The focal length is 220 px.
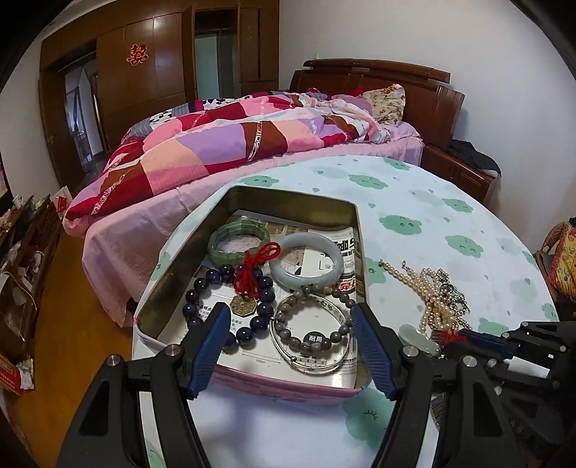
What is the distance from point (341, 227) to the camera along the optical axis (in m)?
0.264

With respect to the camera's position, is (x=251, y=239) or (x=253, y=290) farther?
(x=251, y=239)

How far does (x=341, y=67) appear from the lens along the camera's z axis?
167.3 cm

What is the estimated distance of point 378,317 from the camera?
0.603ft

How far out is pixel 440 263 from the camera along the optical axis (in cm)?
23.0

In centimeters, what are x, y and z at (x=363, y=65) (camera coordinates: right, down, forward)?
(68.6, -170.5, 145.7)

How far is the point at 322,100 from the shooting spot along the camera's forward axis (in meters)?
1.365

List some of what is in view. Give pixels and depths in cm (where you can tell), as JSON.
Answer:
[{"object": "pink tin box", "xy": [252, 380], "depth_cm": 10.3}, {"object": "wooden headboard", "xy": [414, 90], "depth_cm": 116.1}, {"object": "green bangle", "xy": [238, 241]}, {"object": "pale jade bangle", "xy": [306, 261]}, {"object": "patchwork quilt", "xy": [234, 140], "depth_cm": 74.6}, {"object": "grey bead bracelet", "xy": [311, 322]}]

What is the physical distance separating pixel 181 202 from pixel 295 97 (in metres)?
1.158

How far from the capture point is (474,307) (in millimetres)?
179

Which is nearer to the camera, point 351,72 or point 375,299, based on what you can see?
point 375,299

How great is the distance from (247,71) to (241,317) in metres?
3.465

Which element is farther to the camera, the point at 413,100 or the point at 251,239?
the point at 413,100

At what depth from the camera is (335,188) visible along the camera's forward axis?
0.349m

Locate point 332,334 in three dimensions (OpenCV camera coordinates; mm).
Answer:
(31, 64, 153)

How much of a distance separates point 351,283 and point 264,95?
225.1 cm

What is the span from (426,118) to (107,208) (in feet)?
6.240

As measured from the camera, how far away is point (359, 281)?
6.89 inches
